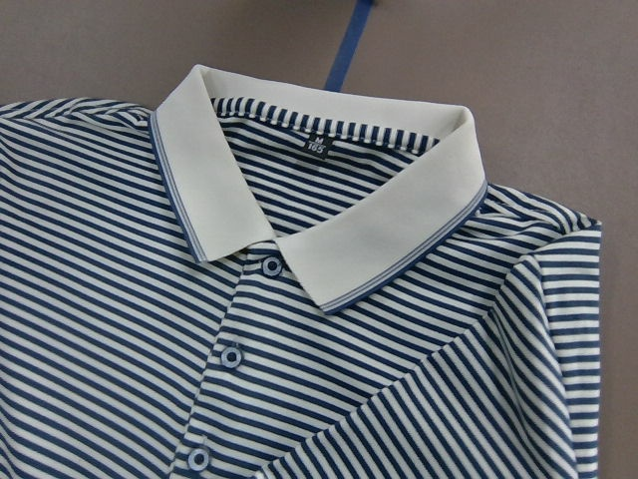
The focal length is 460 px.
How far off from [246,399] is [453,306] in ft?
0.368

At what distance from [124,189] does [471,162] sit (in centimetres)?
19.4

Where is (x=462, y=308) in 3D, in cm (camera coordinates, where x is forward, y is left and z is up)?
(23.2, -7.1, -3.6)

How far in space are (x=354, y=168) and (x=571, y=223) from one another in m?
0.117

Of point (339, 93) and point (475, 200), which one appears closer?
point (475, 200)

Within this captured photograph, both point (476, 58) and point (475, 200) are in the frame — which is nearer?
point (475, 200)

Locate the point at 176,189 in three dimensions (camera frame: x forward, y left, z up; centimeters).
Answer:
(25.5, 7.9, 2.7)

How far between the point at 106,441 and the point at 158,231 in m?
0.110

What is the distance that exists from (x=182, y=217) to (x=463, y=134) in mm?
152

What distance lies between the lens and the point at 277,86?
0.271 m

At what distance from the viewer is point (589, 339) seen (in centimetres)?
21.3

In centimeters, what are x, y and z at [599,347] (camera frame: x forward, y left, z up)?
(22.5, -13.7, -5.4)

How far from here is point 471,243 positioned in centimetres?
23.5

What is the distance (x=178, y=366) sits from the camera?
233 mm

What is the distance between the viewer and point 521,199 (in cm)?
24.5

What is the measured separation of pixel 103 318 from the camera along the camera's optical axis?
0.244 m

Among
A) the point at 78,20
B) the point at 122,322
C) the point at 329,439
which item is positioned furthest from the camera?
the point at 78,20

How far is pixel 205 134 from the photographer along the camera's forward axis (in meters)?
0.263

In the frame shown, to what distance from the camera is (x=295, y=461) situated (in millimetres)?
216

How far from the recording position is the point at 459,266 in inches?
9.25

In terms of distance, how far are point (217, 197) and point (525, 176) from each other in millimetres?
169

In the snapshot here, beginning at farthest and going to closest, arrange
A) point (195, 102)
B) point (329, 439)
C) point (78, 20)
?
point (78, 20)
point (195, 102)
point (329, 439)

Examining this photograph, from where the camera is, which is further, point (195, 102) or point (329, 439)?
point (195, 102)
